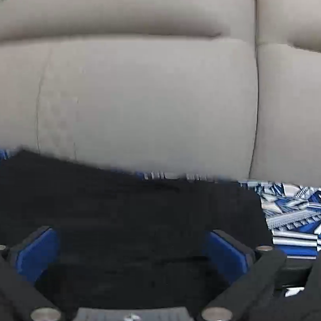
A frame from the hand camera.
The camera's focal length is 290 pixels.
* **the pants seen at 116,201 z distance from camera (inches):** 10.8
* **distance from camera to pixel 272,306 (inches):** 2.4
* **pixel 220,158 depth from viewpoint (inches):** 18.5
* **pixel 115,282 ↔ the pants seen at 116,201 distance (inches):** 4.5
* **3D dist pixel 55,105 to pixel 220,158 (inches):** 11.4
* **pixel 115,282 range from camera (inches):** 6.6
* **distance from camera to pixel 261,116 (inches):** 18.4
